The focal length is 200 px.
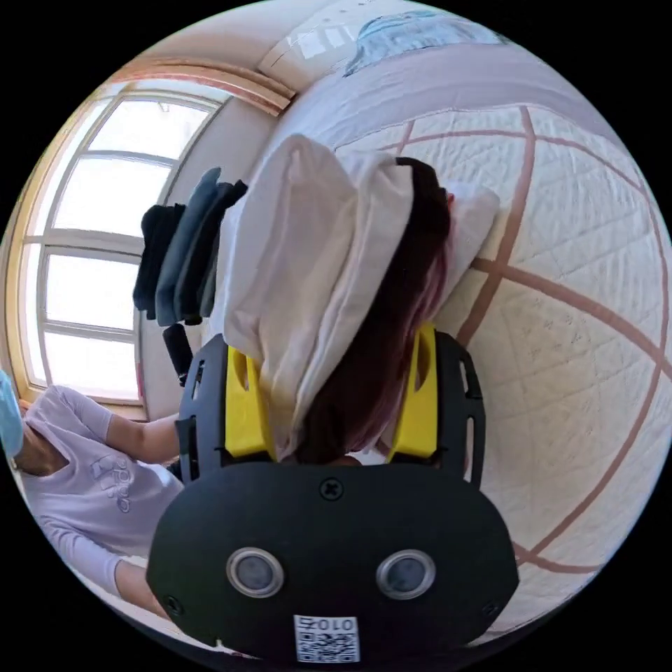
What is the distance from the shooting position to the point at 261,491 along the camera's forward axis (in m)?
0.042

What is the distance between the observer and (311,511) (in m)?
0.040

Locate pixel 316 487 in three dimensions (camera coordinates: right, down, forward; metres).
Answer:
(-0.006, 0.039, 0.044)

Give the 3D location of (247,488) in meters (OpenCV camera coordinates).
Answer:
(-0.025, 0.041, 0.042)

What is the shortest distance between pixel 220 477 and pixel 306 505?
0.027 metres

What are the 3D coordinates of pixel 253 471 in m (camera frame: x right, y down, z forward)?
(-0.024, 0.037, 0.046)

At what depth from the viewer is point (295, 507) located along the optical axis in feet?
0.131

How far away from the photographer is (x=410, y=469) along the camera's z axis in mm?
48

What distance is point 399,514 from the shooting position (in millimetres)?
38

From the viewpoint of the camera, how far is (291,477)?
1.82 inches

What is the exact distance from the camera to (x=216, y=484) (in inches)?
1.66

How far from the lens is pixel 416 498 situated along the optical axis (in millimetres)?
42

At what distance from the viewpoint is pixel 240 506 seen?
0.038m
